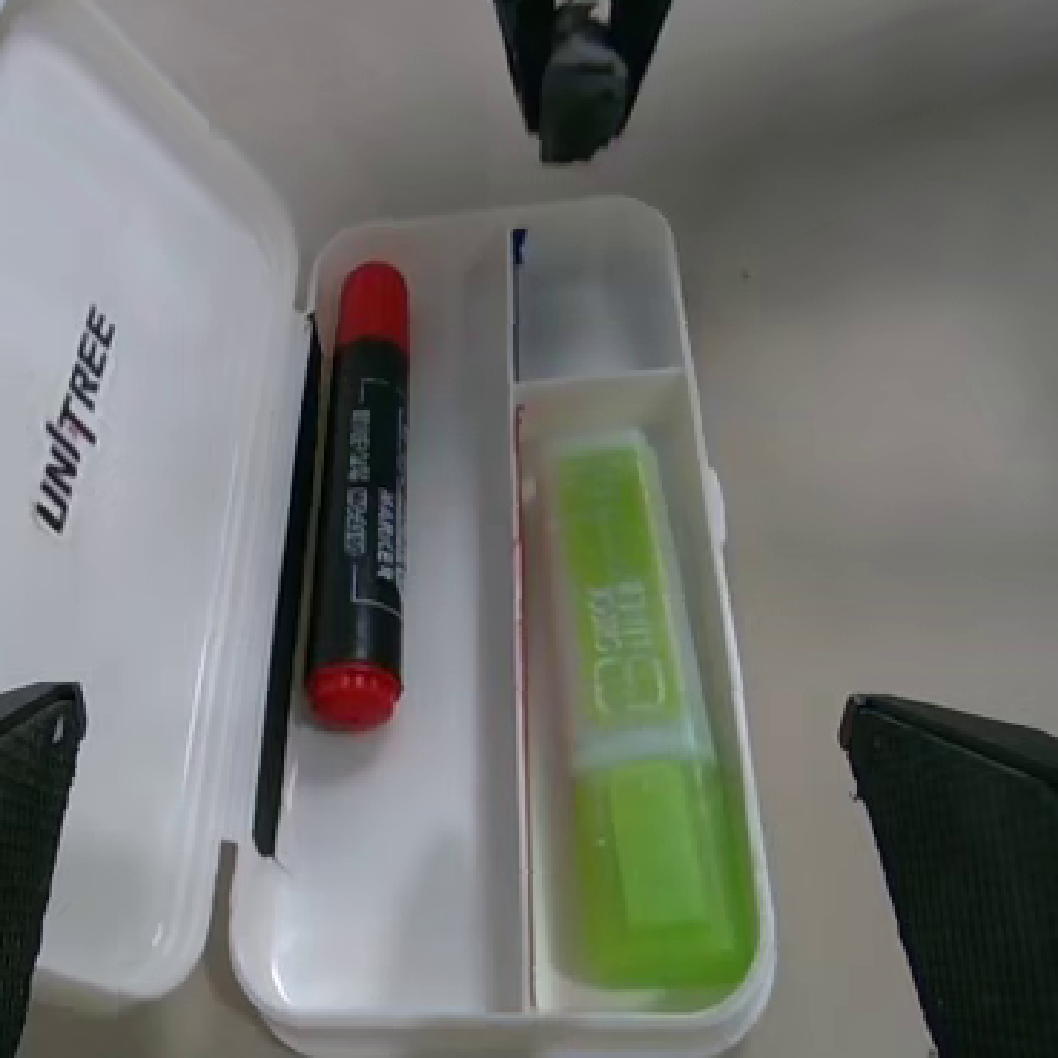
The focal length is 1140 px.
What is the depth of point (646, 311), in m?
0.269
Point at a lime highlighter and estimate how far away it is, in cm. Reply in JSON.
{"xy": [658, 847], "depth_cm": 18.6}
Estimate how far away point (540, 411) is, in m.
0.253
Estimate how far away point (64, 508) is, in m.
0.193
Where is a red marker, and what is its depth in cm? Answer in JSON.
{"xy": [351, 680], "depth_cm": 21.4}
